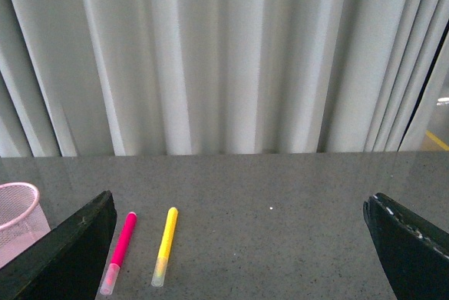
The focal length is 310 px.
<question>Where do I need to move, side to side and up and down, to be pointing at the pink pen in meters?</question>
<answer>0.136 m left and 0.288 m down.</answer>
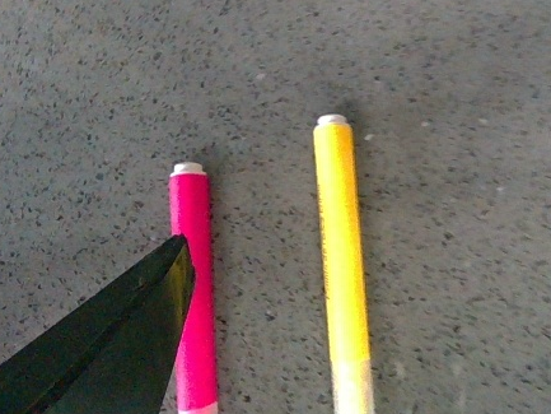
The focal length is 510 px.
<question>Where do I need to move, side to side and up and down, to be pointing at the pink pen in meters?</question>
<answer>0.065 m left and 0.110 m down.</answer>
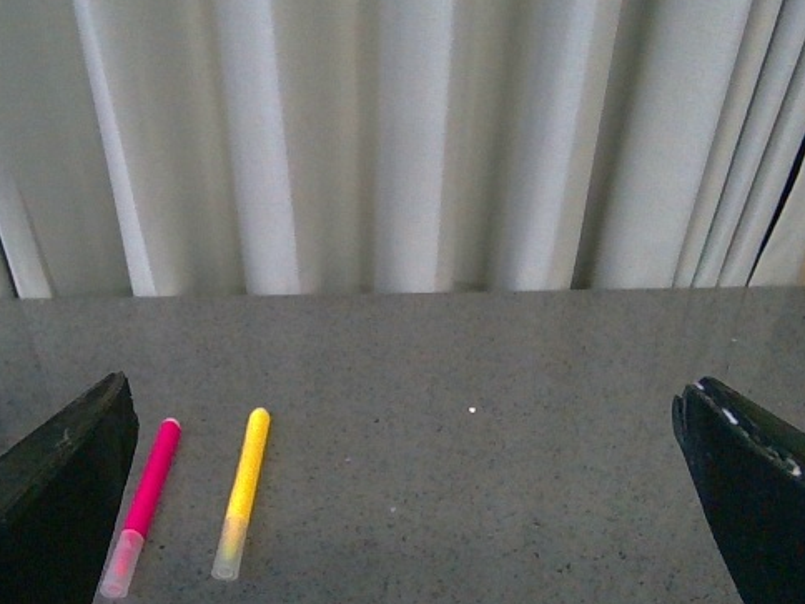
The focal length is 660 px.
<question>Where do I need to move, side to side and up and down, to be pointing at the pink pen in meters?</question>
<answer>0.137 m left and 0.288 m down.</answer>
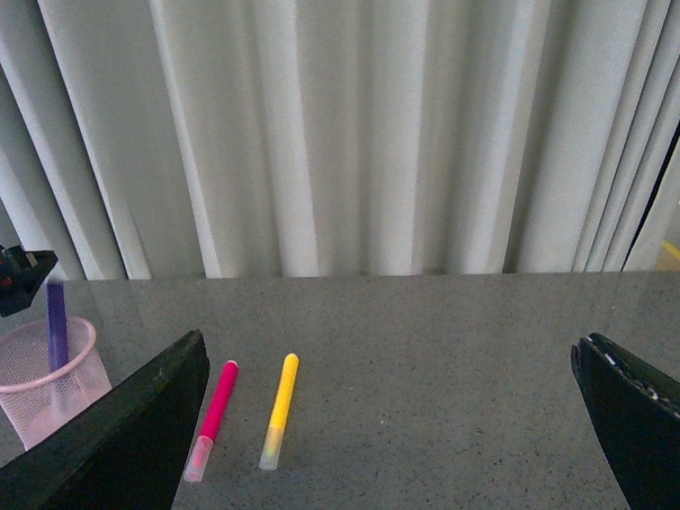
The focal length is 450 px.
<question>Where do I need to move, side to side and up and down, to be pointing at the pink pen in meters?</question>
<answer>0.137 m left and 0.288 m down.</answer>
